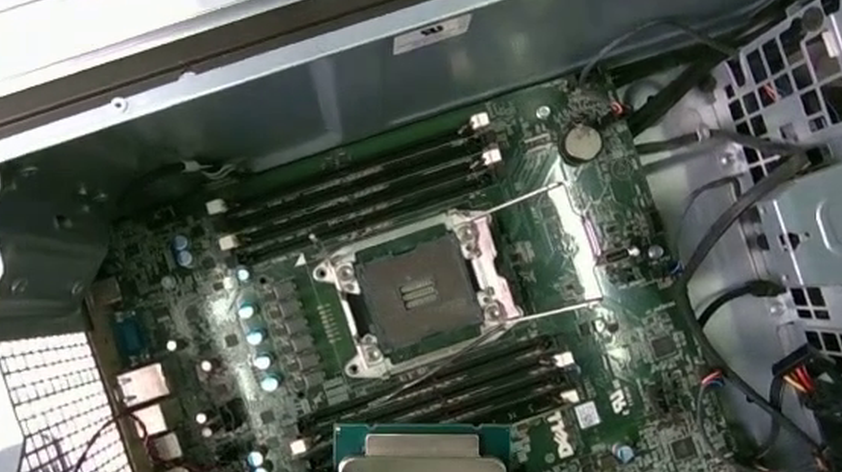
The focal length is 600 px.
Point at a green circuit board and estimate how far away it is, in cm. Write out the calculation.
Pixel: (598, 395)
Edges: (179, 442), (673, 306)
Apparent span = sqrt((673 - 179)^2 + (442 - 306)^2) = 512 px
True span ≈ 28.2 cm
Depth = focal length * true span / apparent span = 600 * 28.2 / 512 = 33.0 cm
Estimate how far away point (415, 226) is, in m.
0.332
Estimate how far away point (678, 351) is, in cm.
33.6
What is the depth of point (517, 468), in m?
0.152
